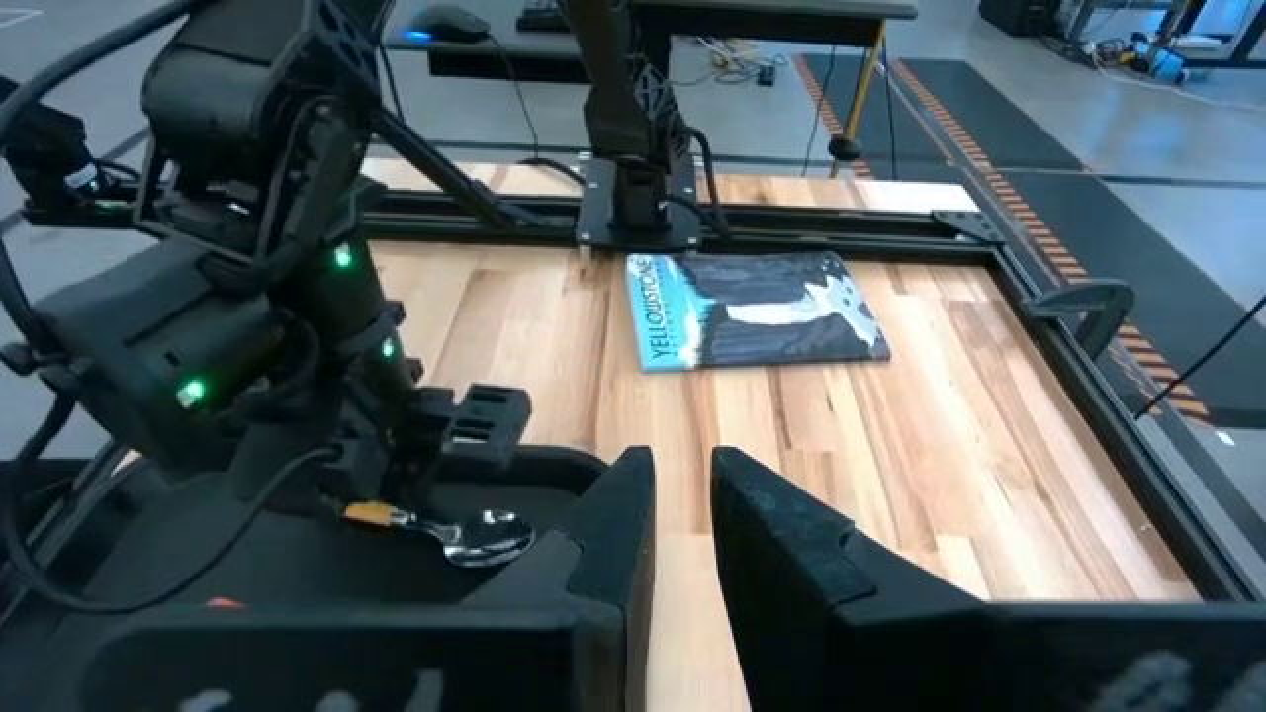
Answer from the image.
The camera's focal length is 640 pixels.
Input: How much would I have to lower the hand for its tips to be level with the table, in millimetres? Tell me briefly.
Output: I'd estimate 284 mm.
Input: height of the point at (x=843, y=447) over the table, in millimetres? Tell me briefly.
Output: It's 0 mm up.
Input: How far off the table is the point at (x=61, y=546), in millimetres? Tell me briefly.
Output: Its height is 17 mm.
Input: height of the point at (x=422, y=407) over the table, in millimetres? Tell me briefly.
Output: It's 105 mm up.
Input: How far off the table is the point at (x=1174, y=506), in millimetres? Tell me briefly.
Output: It's 16 mm up.
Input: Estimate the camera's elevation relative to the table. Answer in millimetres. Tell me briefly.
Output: The camera is at 372 mm.
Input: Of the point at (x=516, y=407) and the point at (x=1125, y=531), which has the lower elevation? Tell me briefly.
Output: It's the point at (x=1125, y=531).
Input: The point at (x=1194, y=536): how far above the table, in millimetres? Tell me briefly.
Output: Its height is 17 mm.
